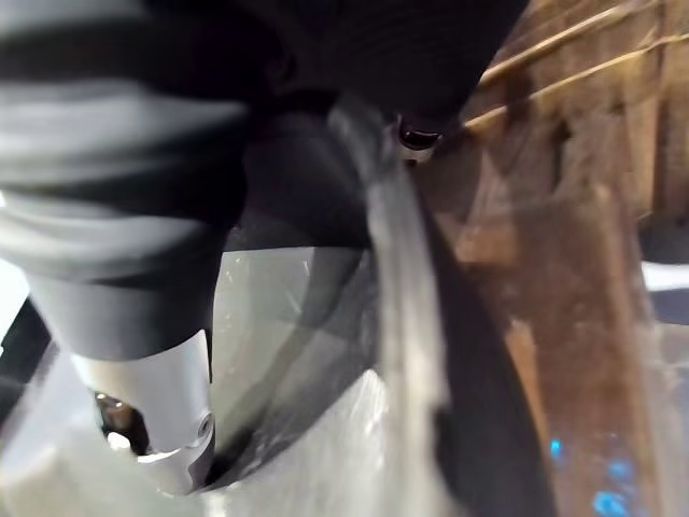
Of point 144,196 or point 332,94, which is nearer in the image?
point 144,196

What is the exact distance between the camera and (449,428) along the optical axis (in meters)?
0.081

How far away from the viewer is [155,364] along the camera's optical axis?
0.243ft

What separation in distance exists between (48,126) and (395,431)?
0.285ft

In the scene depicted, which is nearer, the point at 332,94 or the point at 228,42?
the point at 228,42

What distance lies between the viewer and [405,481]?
0.078 metres

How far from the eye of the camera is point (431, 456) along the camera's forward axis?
7.7 cm

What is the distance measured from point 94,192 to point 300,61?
0.043 m

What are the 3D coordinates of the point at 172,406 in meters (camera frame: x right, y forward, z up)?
(-0.038, 0.082, -0.032)

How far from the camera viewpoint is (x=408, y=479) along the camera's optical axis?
78mm

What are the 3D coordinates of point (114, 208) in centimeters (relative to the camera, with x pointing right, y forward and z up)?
(-3.3, 5.3, 1.0)

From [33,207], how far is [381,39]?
0.067m

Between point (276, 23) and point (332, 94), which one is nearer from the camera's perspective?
point (276, 23)

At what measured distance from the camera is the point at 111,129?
4.6cm

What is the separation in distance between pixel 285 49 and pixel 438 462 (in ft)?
0.295

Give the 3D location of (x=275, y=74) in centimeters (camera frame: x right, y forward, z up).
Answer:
(-0.9, 6.1, 3.6)

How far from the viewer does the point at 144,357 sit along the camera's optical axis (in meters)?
0.072

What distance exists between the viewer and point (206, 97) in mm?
50

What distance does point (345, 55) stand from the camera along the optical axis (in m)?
0.068

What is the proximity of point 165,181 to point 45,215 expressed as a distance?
18mm
